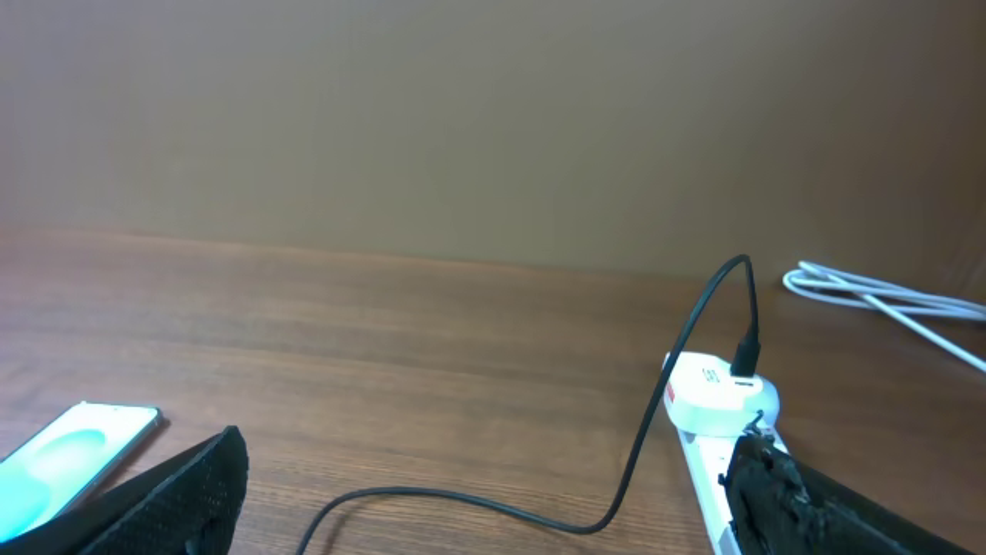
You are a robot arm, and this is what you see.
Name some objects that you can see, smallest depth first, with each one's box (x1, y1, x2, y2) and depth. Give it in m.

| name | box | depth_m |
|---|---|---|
| white power strip | [678, 427, 787, 555] | 0.321 |
| white cable | [783, 261, 986, 372] | 0.599 |

